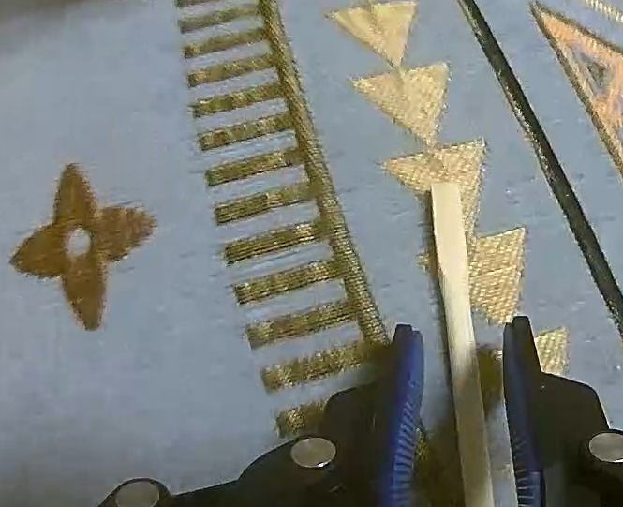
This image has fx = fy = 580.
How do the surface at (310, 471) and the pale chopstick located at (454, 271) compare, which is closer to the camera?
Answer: surface at (310, 471)
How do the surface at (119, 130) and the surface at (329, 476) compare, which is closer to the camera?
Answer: surface at (329, 476)
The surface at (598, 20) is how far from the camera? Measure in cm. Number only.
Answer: 16.1
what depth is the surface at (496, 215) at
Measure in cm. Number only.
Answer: 14.1
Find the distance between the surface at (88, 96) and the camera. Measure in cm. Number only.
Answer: 15.9
